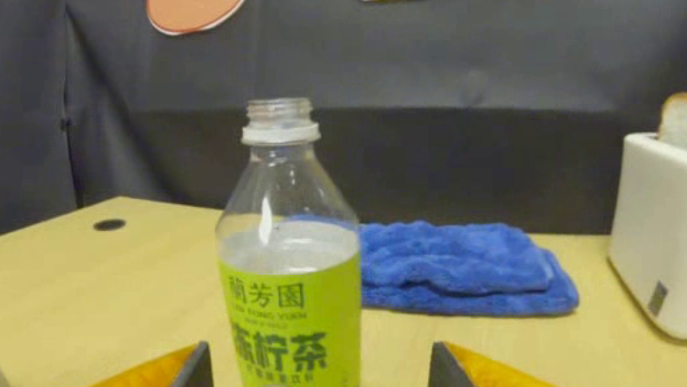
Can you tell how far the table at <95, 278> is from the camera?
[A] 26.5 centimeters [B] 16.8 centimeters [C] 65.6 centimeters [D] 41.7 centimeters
[D] 41.7 centimeters
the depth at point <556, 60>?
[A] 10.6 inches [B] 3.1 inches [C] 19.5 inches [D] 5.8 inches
[C] 19.5 inches
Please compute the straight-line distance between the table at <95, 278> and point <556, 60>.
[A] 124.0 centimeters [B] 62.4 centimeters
[B] 62.4 centimeters
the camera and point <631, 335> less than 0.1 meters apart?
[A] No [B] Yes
[A] No
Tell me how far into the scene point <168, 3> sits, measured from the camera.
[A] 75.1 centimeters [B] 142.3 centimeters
[A] 75.1 centimeters
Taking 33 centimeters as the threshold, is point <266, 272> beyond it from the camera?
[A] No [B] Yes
[A] No
